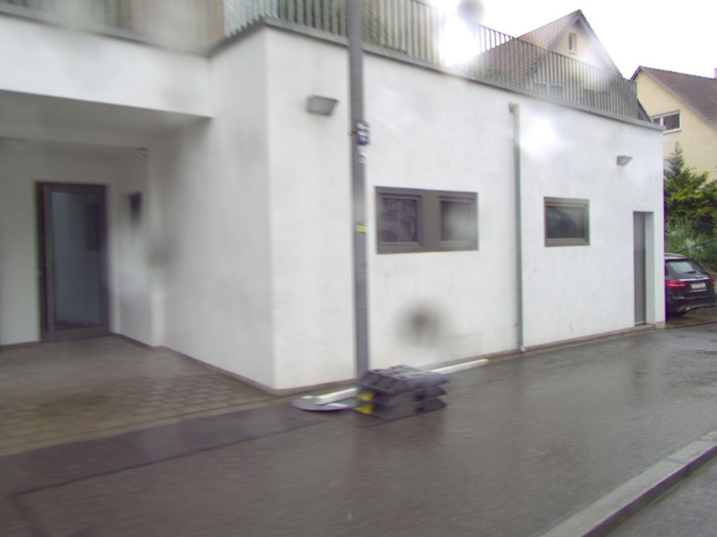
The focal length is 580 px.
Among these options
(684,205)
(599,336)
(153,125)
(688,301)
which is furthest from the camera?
(684,205)

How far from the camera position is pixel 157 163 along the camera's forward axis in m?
7.22

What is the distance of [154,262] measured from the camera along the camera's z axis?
7.16 metres

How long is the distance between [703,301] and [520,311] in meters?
6.76

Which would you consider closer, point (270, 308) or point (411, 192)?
point (270, 308)

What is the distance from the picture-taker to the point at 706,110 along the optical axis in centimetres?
3218

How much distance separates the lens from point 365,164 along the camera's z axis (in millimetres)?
6307

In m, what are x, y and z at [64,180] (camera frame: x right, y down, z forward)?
(-4.02, -1.16, 7.55)

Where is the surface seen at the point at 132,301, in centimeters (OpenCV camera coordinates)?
(-310, 44, 769)

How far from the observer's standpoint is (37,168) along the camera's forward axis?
7.28 m

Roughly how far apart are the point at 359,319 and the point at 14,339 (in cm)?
457

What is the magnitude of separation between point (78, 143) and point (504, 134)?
18.2ft

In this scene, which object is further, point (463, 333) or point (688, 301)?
point (688, 301)

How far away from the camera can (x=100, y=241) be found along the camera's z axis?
8057mm

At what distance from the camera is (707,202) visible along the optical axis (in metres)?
20.5

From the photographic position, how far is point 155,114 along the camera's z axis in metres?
5.98

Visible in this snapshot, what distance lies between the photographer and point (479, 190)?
7773mm

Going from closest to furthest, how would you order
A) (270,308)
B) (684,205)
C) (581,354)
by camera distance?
(270,308), (581,354), (684,205)

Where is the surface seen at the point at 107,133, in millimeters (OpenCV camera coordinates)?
(-3034, -1573, 6698)

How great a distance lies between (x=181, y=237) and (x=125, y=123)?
1413 mm

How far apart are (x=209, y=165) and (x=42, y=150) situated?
244 cm

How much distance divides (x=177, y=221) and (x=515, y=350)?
16.1ft

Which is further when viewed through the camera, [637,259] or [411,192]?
[637,259]
